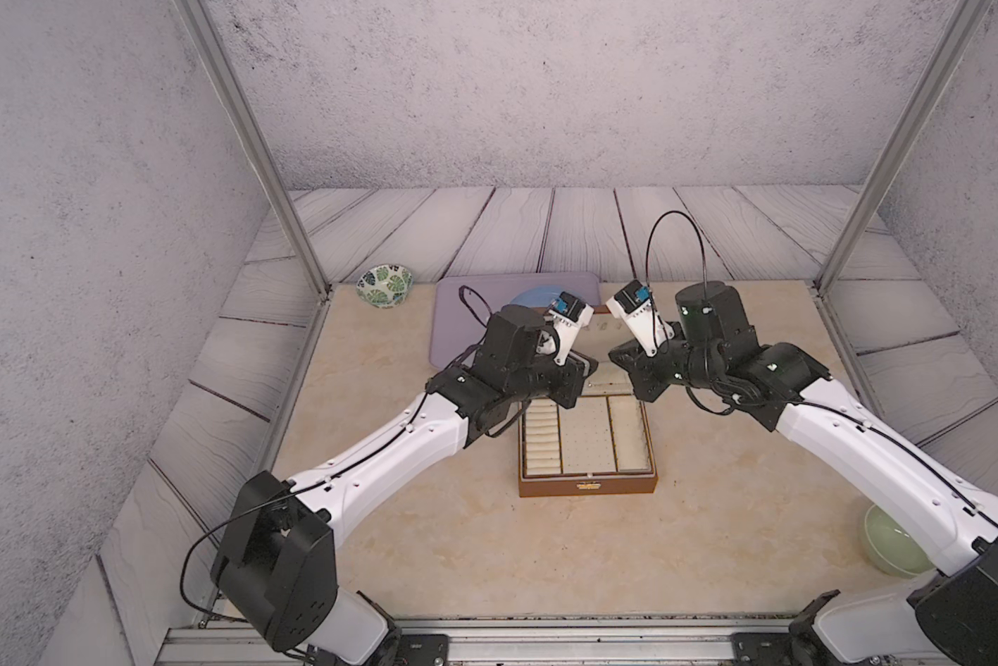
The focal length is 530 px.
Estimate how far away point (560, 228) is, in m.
1.151
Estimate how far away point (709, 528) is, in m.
0.873
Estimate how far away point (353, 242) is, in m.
1.181
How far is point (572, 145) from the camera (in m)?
1.008
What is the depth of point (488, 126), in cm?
98.5
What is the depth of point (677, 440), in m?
0.979
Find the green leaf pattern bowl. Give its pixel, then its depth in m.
(384, 285), 1.218 m
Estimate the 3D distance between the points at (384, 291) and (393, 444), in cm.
76.5
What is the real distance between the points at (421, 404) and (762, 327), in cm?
86.6
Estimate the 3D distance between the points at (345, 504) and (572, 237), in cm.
82.7
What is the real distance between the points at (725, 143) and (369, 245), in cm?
77.4
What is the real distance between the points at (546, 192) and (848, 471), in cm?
76.9
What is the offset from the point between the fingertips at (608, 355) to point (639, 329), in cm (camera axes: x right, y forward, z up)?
2.7, -9.6, 3.9
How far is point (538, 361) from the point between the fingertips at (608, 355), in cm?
14.0
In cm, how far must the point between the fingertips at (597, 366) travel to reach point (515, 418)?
15.4
